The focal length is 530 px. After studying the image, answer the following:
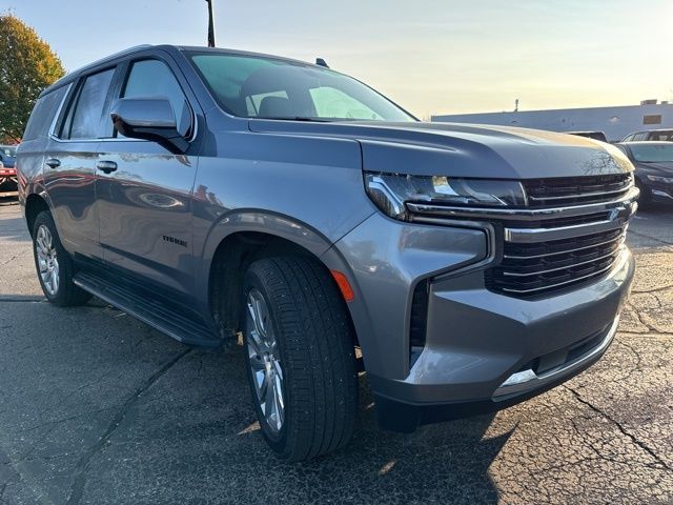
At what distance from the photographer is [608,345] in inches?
97.0

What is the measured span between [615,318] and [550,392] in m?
0.79

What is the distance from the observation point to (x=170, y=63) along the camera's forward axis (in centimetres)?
315

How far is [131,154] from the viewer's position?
10.8ft

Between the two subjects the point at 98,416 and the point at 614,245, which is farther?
the point at 98,416

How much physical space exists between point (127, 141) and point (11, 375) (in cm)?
172

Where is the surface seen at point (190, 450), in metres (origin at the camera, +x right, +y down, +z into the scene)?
(-0.70, 0.96, 2.58)

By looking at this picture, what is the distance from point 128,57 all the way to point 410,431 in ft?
10.2

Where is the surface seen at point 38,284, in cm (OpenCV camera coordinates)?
(-330, 36, 591)

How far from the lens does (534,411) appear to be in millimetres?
2883

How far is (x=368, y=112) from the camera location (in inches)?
140

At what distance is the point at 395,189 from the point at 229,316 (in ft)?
4.50

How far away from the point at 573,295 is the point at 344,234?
94 cm

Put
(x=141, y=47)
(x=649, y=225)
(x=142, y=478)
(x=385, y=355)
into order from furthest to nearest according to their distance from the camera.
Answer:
(x=649, y=225), (x=141, y=47), (x=142, y=478), (x=385, y=355)

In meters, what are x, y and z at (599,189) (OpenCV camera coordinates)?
(1.08, -0.26, 2.20)

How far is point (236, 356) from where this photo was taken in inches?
148

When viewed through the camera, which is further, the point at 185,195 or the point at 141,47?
the point at 141,47

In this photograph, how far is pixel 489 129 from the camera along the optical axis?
2.42 metres

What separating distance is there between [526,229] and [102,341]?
336cm

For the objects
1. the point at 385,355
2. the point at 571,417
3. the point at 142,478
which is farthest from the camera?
the point at 571,417

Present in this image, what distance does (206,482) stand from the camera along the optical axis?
7.66 ft

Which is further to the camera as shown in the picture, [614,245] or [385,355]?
[614,245]

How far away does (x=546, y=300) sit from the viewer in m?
1.97
